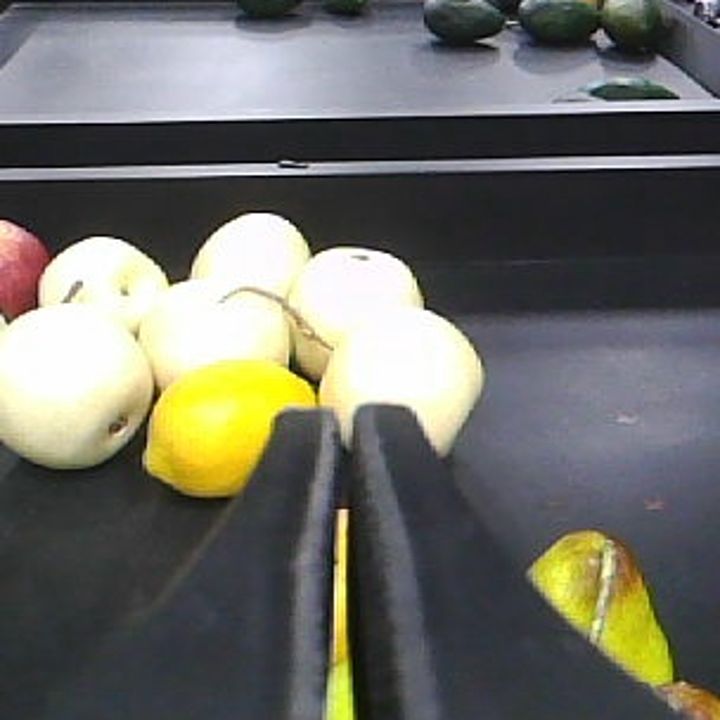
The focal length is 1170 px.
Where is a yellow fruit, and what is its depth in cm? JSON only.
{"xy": [211, 420], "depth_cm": 56.5}
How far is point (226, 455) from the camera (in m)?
0.564
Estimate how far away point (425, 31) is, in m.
1.448
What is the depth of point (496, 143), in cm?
92.4
